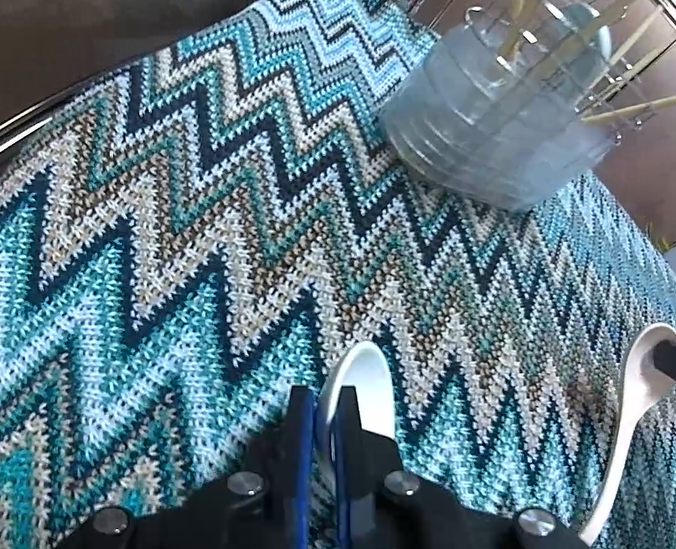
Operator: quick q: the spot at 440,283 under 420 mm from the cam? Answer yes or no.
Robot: Yes
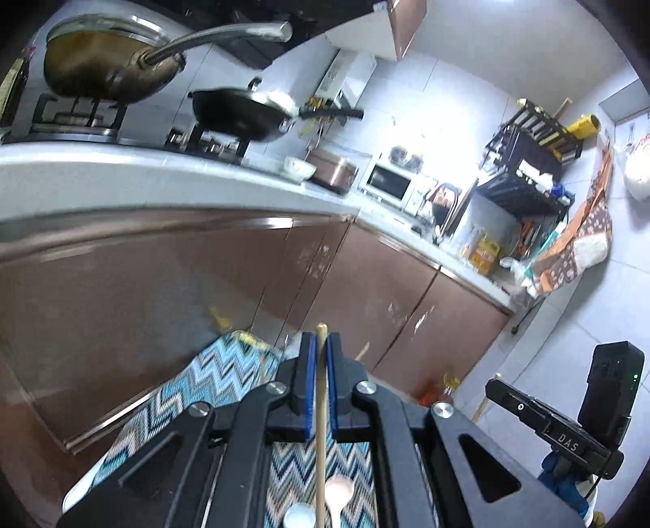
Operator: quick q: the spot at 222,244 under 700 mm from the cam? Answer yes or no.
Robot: Yes
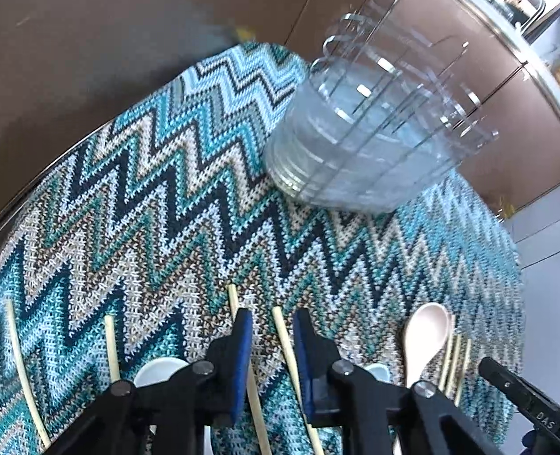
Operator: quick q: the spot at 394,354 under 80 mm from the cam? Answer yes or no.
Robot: No
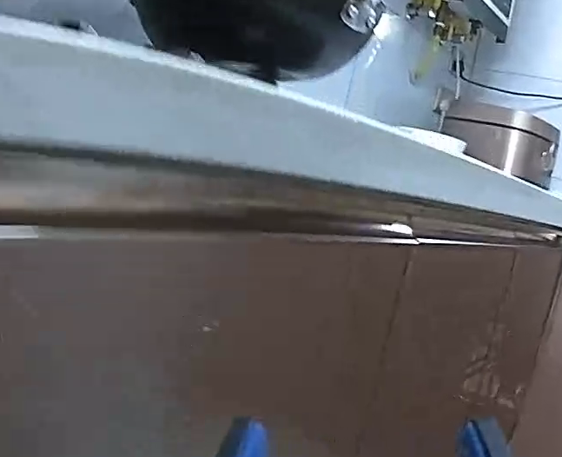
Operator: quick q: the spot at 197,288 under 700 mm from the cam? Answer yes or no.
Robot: Yes
